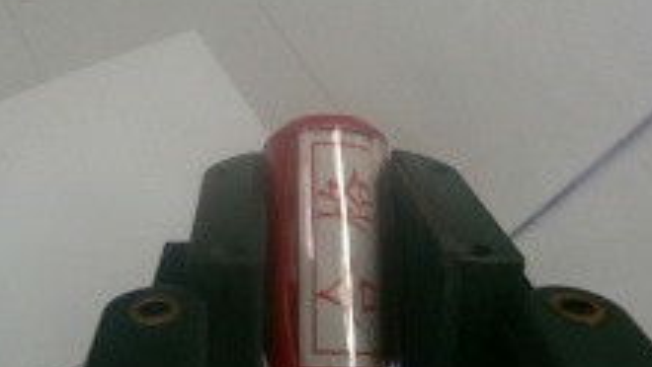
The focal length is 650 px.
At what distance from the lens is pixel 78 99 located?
0.228 m

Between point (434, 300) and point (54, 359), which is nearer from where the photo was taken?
point (434, 300)

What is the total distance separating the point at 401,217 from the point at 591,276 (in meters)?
0.145

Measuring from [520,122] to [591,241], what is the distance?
50 mm

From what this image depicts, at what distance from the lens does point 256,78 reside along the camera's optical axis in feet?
0.795

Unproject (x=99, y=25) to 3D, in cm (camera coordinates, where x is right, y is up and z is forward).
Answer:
(-9.0, 6.3, 24.8)

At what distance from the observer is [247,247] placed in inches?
3.13

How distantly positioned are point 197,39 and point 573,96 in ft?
0.482

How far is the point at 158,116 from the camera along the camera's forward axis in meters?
0.228

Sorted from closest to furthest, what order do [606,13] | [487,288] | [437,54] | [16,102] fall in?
[487,288]
[16,102]
[437,54]
[606,13]

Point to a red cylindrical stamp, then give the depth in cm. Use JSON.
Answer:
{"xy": [324, 247], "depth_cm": 9.3}

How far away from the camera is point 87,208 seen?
20.7 centimetres

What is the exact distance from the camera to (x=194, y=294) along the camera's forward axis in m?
0.074

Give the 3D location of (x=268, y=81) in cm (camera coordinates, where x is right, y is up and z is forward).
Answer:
(-2.2, 3.9, 24.2)

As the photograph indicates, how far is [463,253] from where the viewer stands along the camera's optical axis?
0.077m

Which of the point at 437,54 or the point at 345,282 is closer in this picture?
the point at 345,282

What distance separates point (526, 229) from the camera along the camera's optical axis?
0.223 metres
